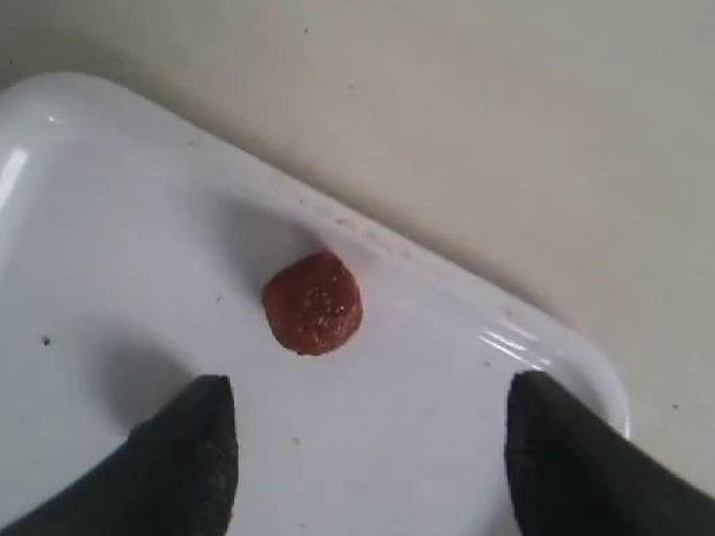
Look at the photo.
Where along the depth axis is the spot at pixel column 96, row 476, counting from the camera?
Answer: 8.5 cm.
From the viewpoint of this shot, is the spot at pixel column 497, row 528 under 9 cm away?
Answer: No.
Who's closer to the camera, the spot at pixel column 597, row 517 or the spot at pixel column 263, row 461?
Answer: The spot at pixel column 597, row 517.
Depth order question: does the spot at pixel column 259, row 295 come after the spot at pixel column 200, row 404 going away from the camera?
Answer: Yes.
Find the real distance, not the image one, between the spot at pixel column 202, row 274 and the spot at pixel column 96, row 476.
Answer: 10.7 cm.
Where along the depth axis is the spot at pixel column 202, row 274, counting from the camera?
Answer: 18.8 cm.
